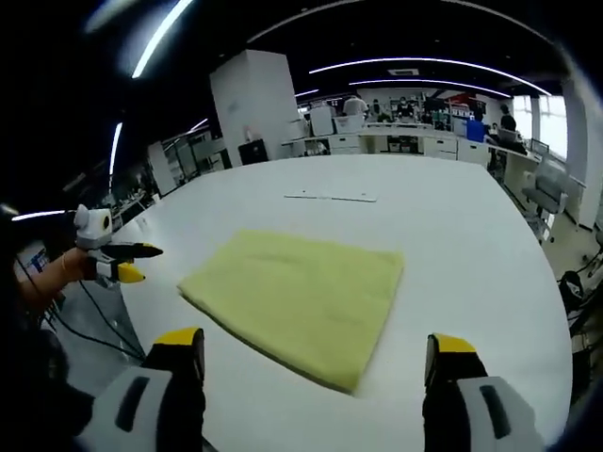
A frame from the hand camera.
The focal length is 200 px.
Operator: What is the depth value of the spot at pixel (x=317, y=192)? (Unit: mm) Just the number.
Robot: 597
Operator: What is the depth value of the spot at pixel (x=335, y=363)? (Unit: mm) Just the number.
Robot: 184
Operator: What is the depth value of the spot at pixel (x=354, y=172)? (Unit: mm) Just the number.
Robot: 700
Operator: What is the depth value of the spot at pixel (x=362, y=344)? (Unit: mm) Just the number.
Robot: 197
Operator: What is the depth value of the spot at pixel (x=252, y=373)? (Unit: mm) Just the number.
Robot: 189
Operator: What is the depth value of the spot at pixel (x=334, y=363)? (Unit: mm) Just the number.
Robot: 185
Operator: From where this photo was taken, how far away is the spot at pixel (x=382, y=174)? (Unit: mm) Just the number.
Robot: 638
Operator: What's the 3D distance the spot at pixel (x=335, y=363) to the spot at pixel (x=317, y=192)? (Unit: mm) Just the number.
Robot: 501
